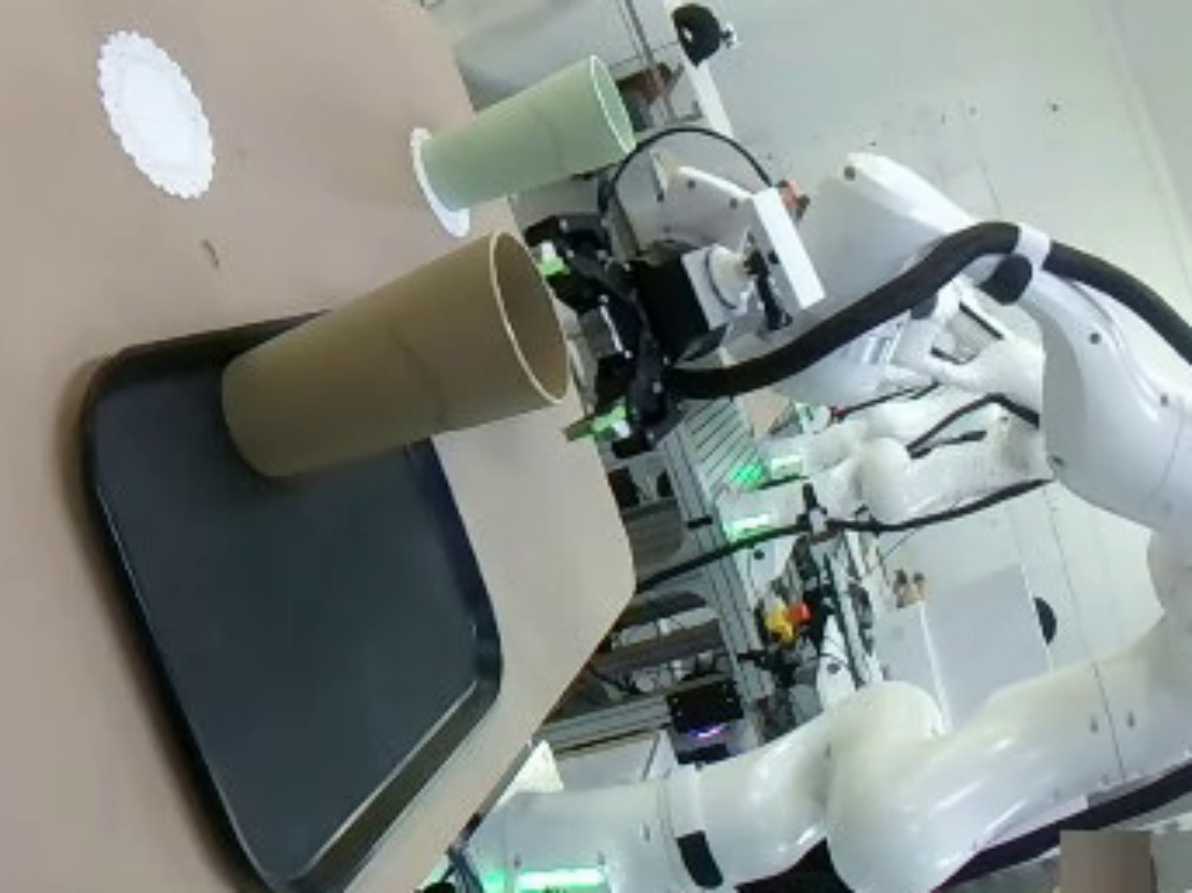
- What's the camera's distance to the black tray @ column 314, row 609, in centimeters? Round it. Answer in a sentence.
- The depth of the black tray @ column 314, row 609 is 64cm.
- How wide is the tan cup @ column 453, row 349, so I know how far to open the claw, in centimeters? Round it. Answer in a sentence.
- The real width of the tan cup @ column 453, row 349 is roughly 7cm.
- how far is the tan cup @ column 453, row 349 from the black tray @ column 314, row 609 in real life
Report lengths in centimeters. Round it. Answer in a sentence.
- Between the black tray @ column 314, row 609 and the tan cup @ column 453, row 349, the distance is 17cm.
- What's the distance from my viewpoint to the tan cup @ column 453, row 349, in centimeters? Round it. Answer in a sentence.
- The tan cup @ column 453, row 349 is at a depth of 55cm.
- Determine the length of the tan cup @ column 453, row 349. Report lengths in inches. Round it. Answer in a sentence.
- In real life, the tan cup @ column 453, row 349 is about 7in long.
